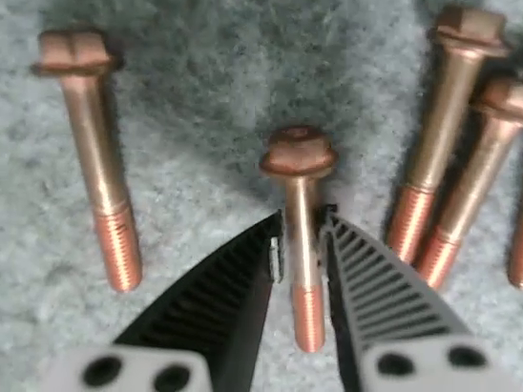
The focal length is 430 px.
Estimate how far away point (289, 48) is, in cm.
13.4
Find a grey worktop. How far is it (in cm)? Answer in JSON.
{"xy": [244, 20], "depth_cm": 13.0}
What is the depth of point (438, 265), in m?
0.153
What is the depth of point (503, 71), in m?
0.139
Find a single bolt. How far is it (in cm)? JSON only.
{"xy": [92, 154], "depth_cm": 13.1}
